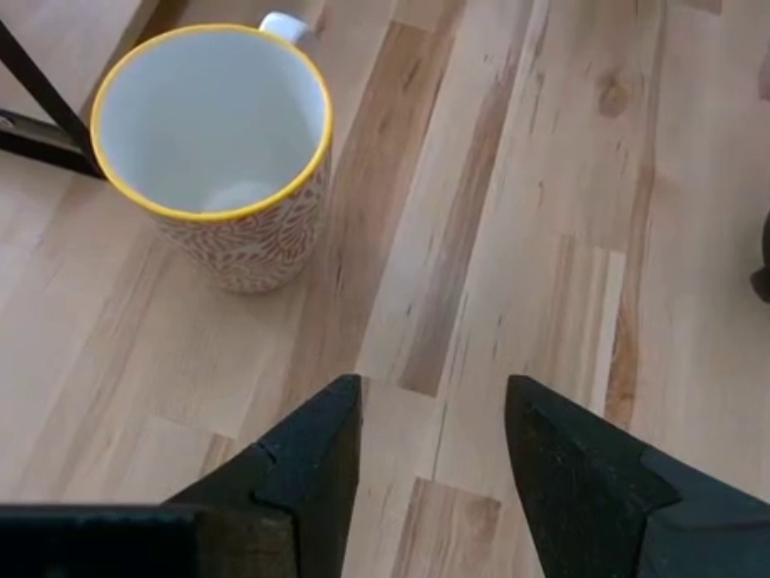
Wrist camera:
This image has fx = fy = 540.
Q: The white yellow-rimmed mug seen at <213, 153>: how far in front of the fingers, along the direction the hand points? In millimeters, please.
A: around 180 millimeters
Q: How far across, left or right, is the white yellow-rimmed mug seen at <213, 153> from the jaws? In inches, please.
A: left 3.9 inches
